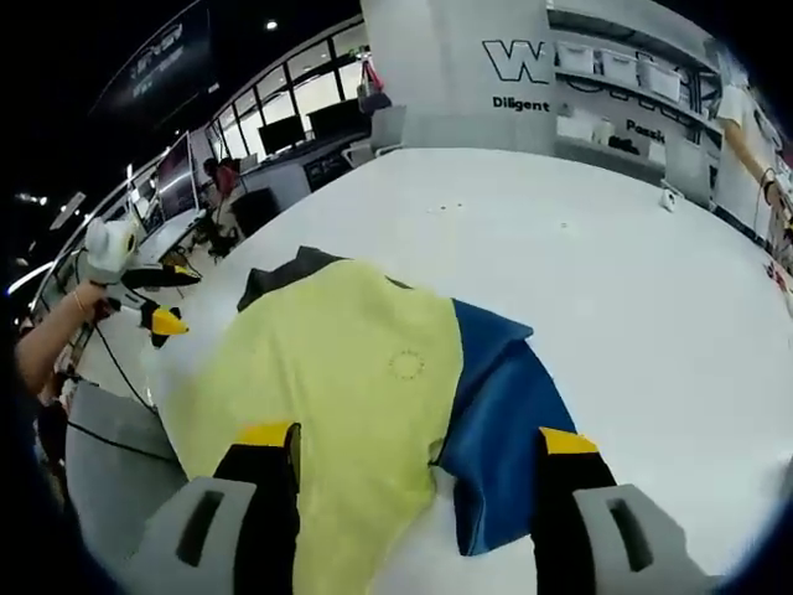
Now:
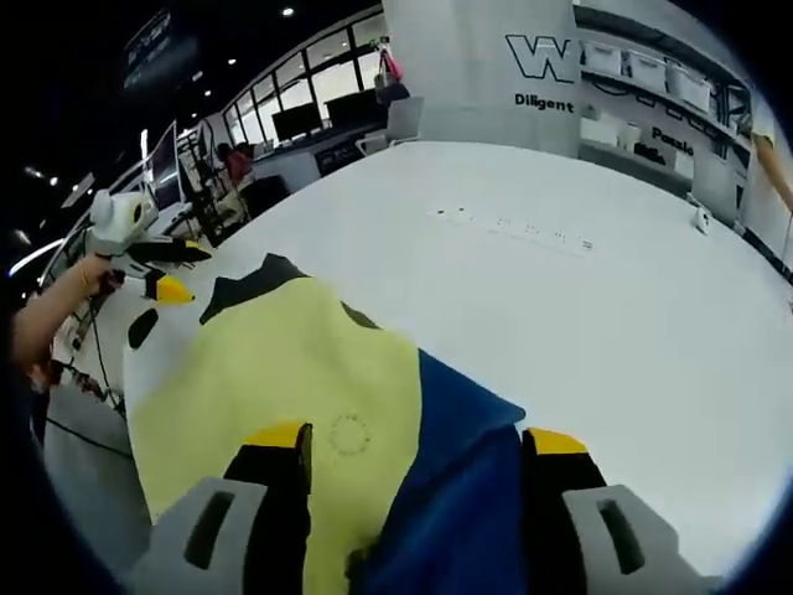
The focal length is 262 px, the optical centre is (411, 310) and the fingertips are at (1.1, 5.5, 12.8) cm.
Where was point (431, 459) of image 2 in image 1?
[474, 367]
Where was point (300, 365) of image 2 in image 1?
[353, 323]
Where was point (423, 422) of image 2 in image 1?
[463, 344]
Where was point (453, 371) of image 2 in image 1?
[478, 308]
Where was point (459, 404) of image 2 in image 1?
[487, 328]
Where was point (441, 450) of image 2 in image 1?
[480, 359]
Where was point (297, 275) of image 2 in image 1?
[336, 259]
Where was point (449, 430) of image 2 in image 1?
[483, 345]
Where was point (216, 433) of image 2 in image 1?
[272, 393]
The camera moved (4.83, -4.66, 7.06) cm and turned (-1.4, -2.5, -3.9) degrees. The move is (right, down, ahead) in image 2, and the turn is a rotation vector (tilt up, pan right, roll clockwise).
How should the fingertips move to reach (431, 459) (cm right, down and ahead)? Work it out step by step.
In image 1: (474, 367)
Lens distortion: too large to triangulate
Depth by eye ≈ 14.5 cm
Right of the camera ≈ 1.3 cm
Down from the camera ≈ 9.4 cm
From the fingertips = (right, down, depth) − fingertips = (1.3, 9.4, 14.5) − (1.1, 5.5, 12.8) = (0.2, 3.9, 1.7) cm
Would closing now pinch that exact spot? no
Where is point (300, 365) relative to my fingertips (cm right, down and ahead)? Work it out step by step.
In image 1: (353, 323)
Lens distortion: too large to triangulate
Depth by eye ≈ 22.0 cm
Right of the camera ≈ -10.1 cm
Down from the camera ≈ 5.0 cm
From the fingertips = (right, down, depth) − fingertips = (-10.1, 5.0, 22.0) − (1.1, 5.5, 12.8) = (-11.2, -0.5, 9.2) cm
Would closing now pinch that exact spot? no
